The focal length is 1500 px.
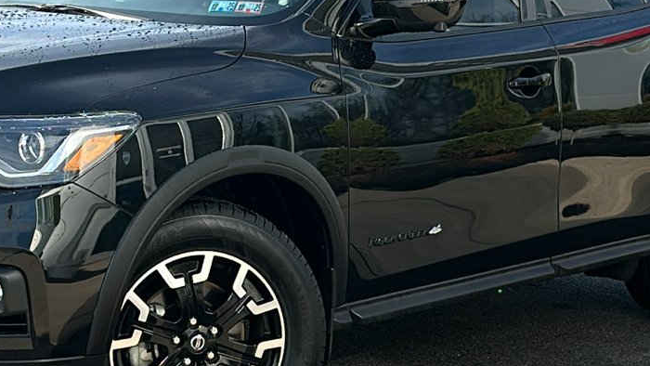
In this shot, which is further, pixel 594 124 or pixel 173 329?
pixel 594 124

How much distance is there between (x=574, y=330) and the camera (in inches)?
252

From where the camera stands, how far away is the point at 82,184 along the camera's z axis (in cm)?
378

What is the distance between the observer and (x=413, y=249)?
15.9 feet

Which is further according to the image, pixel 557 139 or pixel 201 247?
pixel 557 139

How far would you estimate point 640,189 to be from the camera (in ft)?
19.5

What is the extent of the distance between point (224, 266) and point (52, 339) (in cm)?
64

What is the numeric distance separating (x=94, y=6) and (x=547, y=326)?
103 inches

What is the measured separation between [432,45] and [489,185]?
0.52m

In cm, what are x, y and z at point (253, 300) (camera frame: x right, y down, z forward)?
(-20, 34, 431)

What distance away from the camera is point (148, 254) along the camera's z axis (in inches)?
157

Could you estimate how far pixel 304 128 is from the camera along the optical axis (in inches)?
173

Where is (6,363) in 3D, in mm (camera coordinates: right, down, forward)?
(-806, 457, 3768)

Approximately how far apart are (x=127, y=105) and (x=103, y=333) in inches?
23.6

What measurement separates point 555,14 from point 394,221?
125cm

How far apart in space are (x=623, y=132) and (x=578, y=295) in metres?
1.51

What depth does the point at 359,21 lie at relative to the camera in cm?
467

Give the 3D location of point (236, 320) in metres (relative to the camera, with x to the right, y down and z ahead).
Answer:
(-0.25, 0.39, 4.27)

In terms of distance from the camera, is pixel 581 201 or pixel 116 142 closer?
pixel 116 142

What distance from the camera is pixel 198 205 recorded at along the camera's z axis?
4154mm

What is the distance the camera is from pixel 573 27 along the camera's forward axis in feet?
18.2
